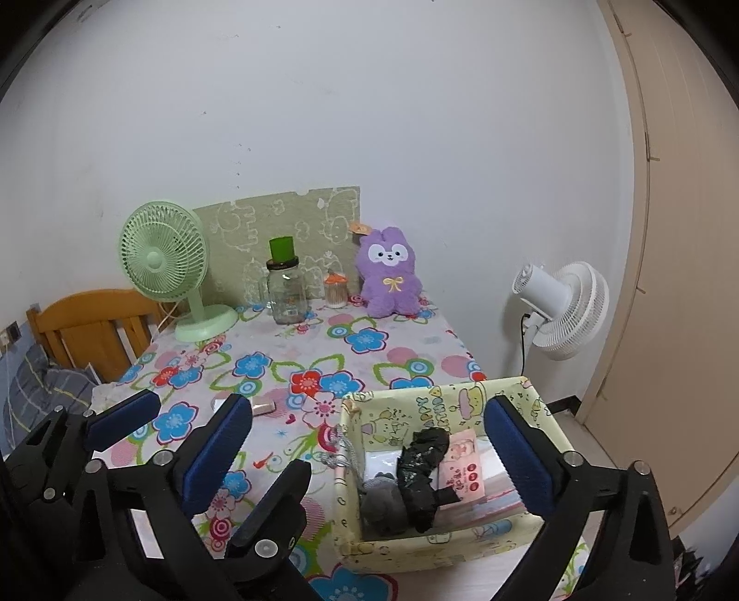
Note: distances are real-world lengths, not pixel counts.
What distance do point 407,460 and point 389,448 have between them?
6.1 cm

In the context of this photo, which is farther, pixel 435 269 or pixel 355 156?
pixel 435 269

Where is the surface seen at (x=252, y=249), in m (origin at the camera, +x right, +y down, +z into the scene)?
(-0.298, -0.174, 0.682)

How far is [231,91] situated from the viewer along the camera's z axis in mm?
485

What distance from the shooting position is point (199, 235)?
0.462 m

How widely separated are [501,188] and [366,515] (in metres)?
0.801

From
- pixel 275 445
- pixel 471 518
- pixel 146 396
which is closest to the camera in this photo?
pixel 146 396

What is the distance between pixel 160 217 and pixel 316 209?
37.3cm

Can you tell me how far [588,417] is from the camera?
1.023 meters

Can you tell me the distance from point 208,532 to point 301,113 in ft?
2.611

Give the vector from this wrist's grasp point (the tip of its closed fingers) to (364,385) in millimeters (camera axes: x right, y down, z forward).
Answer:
(-6, 69, 298)

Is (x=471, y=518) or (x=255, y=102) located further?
(x=255, y=102)

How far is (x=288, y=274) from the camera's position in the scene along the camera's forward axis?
58.5 cm

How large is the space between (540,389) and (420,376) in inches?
36.53

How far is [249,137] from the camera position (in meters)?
0.555

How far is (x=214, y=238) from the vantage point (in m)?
0.653

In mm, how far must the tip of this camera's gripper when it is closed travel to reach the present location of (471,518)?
162

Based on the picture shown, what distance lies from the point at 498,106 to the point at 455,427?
80.1 cm

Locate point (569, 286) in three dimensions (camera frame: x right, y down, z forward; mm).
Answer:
(549, -82, 628)

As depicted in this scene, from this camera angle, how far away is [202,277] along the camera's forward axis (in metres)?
0.510

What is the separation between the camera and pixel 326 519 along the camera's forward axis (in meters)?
0.233

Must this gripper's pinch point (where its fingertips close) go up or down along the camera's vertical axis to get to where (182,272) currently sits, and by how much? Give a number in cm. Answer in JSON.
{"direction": "up", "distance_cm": 12.2}

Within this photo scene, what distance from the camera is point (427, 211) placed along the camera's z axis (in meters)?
0.688

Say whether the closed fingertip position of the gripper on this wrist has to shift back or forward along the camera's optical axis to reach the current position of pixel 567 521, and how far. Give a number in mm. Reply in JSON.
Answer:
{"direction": "back", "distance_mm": 87}

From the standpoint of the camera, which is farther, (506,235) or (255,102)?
(506,235)

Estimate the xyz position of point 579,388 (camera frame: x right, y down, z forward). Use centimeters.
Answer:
(105.5, 35.5, 109.1)

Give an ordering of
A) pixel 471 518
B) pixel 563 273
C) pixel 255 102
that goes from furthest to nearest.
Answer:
1. pixel 563 273
2. pixel 255 102
3. pixel 471 518
